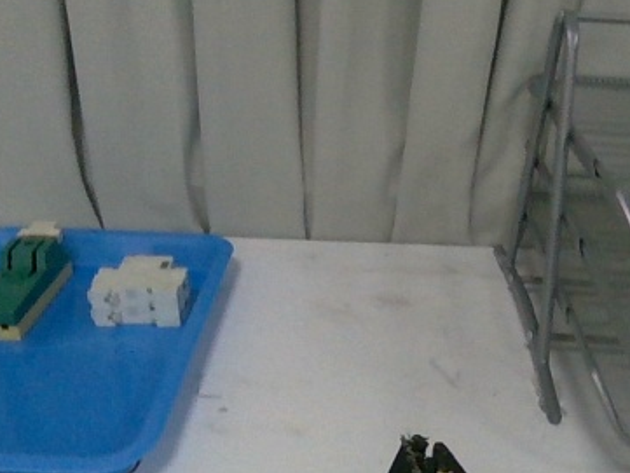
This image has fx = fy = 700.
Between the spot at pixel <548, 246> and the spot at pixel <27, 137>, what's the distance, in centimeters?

49.8cm

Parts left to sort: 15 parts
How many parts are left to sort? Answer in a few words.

15 parts

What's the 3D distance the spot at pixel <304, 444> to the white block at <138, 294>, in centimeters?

20.3cm

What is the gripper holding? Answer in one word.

Nothing

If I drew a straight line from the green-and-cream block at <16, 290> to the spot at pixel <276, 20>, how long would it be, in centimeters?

32.0cm

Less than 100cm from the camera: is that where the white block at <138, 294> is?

Yes

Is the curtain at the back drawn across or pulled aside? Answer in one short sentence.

The curtain is drawn across the back.

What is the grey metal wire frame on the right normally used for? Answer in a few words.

Holding or storing things

